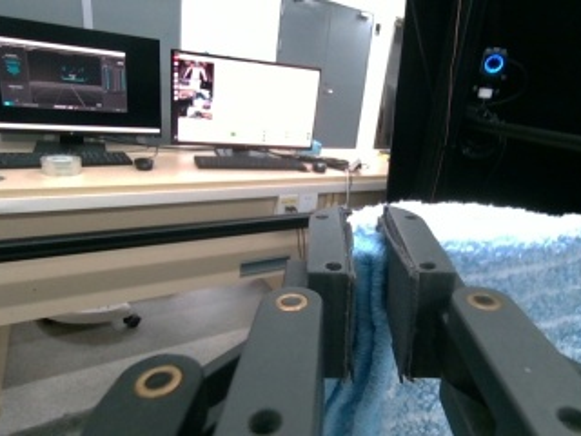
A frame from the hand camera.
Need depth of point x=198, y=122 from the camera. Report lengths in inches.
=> 63.3
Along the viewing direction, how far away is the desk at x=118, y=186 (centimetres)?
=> 122.1
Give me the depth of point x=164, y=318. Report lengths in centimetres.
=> 182.9
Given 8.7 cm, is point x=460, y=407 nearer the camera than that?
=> yes
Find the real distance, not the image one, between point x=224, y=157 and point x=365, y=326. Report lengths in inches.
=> 62.2
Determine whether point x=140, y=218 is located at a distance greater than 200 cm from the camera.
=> no
